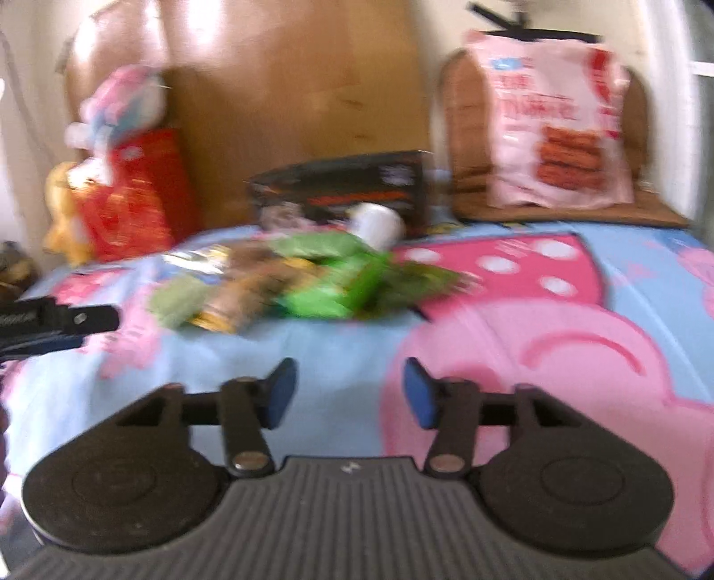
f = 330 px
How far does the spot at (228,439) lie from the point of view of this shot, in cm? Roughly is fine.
About 6 cm from the camera.
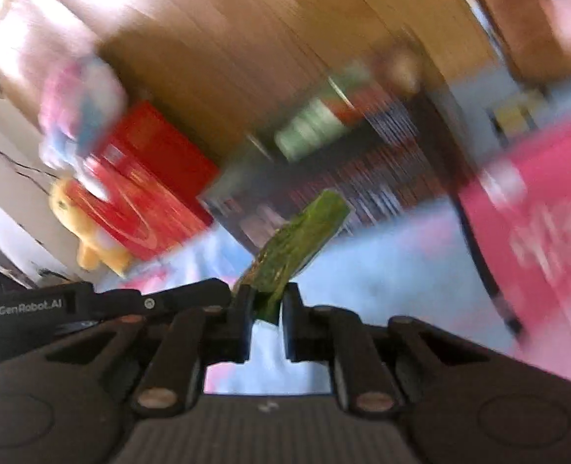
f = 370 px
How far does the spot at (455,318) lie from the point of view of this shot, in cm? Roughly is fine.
About 17 cm from the camera.
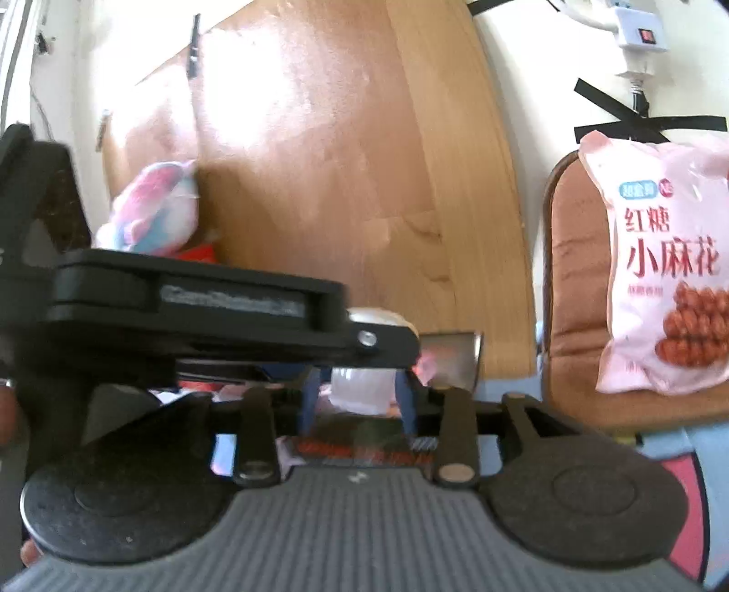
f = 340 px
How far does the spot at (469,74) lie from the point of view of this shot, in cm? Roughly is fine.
About 27 cm from the camera.
